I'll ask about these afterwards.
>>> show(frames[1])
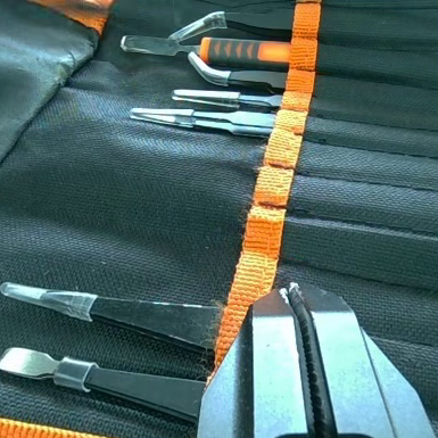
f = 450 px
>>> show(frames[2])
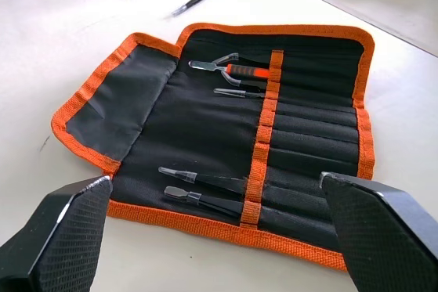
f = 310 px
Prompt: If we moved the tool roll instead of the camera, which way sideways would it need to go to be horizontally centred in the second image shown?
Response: Right

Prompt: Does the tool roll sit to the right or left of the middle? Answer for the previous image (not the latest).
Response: Right

